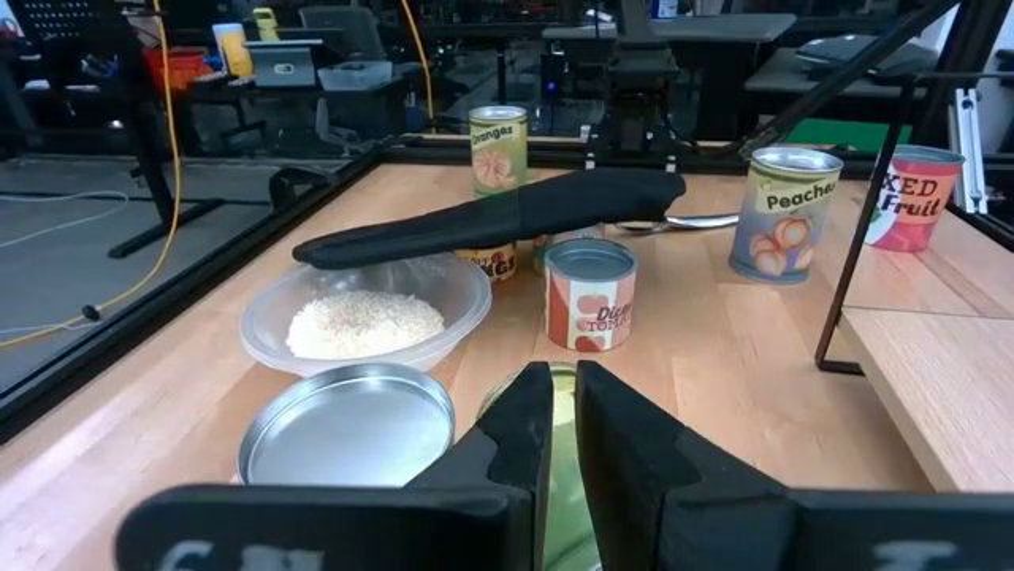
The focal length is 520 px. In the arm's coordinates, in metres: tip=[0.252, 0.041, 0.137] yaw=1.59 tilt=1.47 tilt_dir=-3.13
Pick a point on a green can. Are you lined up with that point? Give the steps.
Green can: at (498, 121)
Spot straight below the gripper: below the image
Gap right in the image: about -0.023 m
Gap up in the image: about 0.424 m
Image right, in the arm's axes = (cos(yaw), sin(yaw)) = (cos(1.59), sin(1.59)) = (-0.019, 1.000)
Image up, in the arm's axes = (-sin(yaw), cos(yaw)) = (-1.000, -0.019)
Move = gap right * image right + gap up * image up = -0.023 * (-0.019, 1.000) + 0.424 * (-1.000, -0.019) = (-0.424, -0.031) m
Goal = tip + move = (0.252, 0.041) + (-0.424, -0.031) = (-0.172, 0.010) m
Length of the move = sqrt((-0.424)^2 + (-0.031)^2) = 0.425 m
Lined up (within 0.02 m)? 0.425 >= 0.02, so no
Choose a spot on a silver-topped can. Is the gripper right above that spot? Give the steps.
Silver-topped can: at (794, 172)
Spot straight below the gripper: below the image
Gap right in the image: about 0.205 m
Gap up in the image: about 0.298 m
Image right, in the arm's axes = (cos(yaw), sin(yaw)) = (cos(1.59), sin(1.59)) = (-0.019, 1.000)
Image up, in the arm's axes = (-sin(yaw), cos(yaw)) = (-1.000, -0.019)
Move = gap right * image right + gap up * image up = 0.205 * (-0.019, 1.000) + 0.298 * (-1.000, -0.019) = (-0.302, 0.199) m
Goal = tip + move = (0.252, 0.041) + (-0.302, 0.199) = (-0.050, 0.240) m
Length of the move = sqrt((-0.302)^2 + 0.199^2) = 0.362 m
Lined up (within 0.02 m)? 0.362 >= 0.02, so no
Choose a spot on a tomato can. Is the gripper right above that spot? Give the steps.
Tomato can: at (590, 264)
Spot straight below the gripper: below the image
Gap right in the image: about 0.042 m
Gap up in the image: about 0.228 m
Image right, in the arm's axes = (cos(yaw), sin(yaw)) = (cos(1.59), sin(1.59)) = (-0.019, 1.000)
Image up, in the arm's axes = (-sin(yaw), cos(yaw)) = (-1.000, -0.019)
Move = gap right * image right + gap up * image up = 0.042 * (-0.019, 1.000) + 0.228 * (-1.000, -0.019) = (-0.229, 0.038) m
Goal = tip + move = (0.252, 0.041) + (-0.229, 0.038) = (0.023, 0.079) m
Length of the move = sqrt((-0.229)^2 + 0.038^2) = 0.232 m
Lined up (within 0.02 m)? 0.232 >= 0.02, so no
